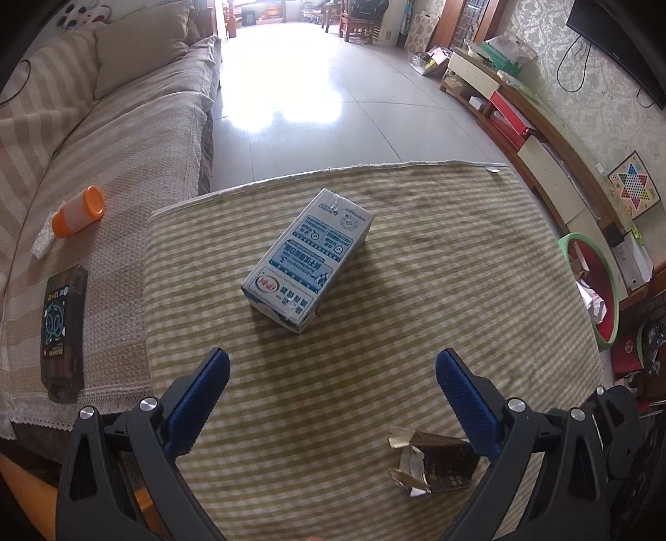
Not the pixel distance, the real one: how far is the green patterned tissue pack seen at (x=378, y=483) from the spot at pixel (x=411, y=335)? Not in frame.
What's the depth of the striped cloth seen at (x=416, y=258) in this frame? 242 millimetres.
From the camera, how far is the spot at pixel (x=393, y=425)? 178 millimetres.
